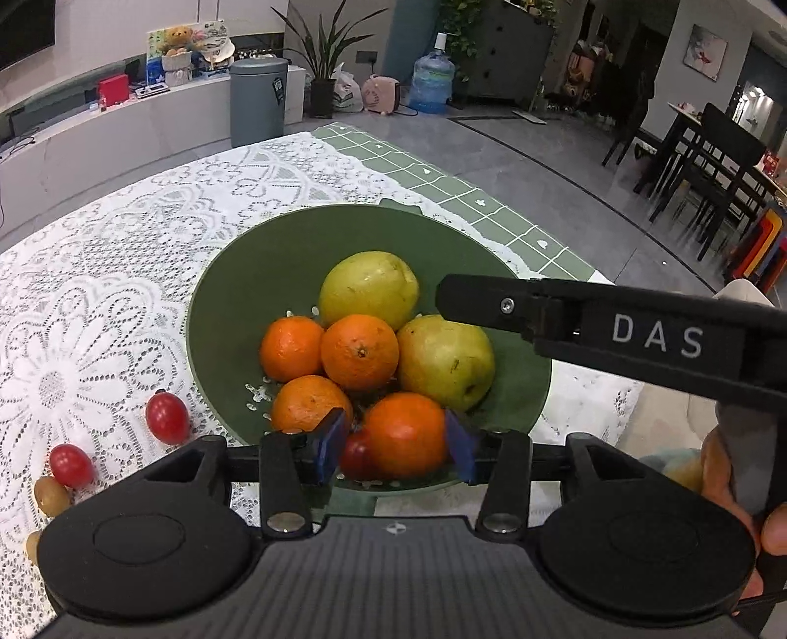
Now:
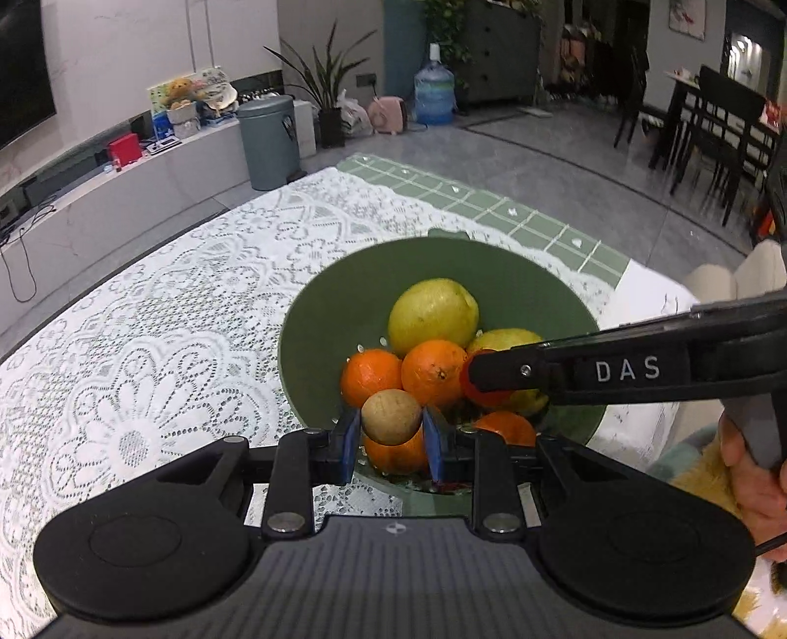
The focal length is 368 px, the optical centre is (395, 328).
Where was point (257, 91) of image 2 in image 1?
[256, 50]
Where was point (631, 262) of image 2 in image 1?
[596, 273]
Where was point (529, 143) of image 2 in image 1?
[517, 146]
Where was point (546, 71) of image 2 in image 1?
[550, 80]
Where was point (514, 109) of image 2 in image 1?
[510, 111]
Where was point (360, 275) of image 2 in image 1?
[298, 236]
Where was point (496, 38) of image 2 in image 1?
[506, 39]
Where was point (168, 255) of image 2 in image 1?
[126, 197]
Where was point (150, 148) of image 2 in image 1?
[139, 91]
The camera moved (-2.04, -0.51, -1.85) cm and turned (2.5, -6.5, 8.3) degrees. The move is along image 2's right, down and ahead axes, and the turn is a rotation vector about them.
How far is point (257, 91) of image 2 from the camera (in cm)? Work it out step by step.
Same point in image 1: (256, 50)
Lens distortion: too large to triangulate
Depth ≈ 155.6 cm
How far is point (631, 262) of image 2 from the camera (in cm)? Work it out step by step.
Same point in image 1: (596, 273)
Lens distortion: too large to triangulate
Depth ≈ 40.1 cm
